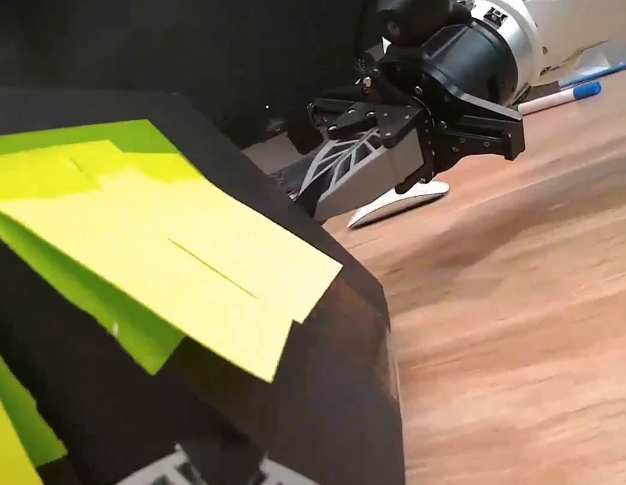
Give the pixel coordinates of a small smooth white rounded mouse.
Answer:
[399, 204]

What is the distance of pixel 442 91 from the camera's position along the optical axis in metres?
0.348

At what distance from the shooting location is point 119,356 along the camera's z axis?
0.373ft

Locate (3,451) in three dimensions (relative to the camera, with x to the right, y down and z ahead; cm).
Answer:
(-7.0, 4.7, 12.0)

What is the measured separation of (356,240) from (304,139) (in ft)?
2.413

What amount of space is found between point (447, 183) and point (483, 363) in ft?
1.412

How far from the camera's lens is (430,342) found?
30.4 cm

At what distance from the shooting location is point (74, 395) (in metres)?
0.116

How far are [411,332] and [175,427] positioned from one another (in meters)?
0.225

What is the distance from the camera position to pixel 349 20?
117.0 cm

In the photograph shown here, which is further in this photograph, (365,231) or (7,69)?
(7,69)

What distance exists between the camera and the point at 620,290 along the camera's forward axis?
0.273 metres

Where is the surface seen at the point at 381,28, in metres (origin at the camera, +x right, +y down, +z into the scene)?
(0.042, -0.125, 0.350)

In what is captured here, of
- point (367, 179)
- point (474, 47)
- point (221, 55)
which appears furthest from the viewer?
point (221, 55)

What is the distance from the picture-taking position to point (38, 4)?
1.260 metres

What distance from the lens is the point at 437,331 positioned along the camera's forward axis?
313mm

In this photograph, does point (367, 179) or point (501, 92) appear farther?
point (501, 92)
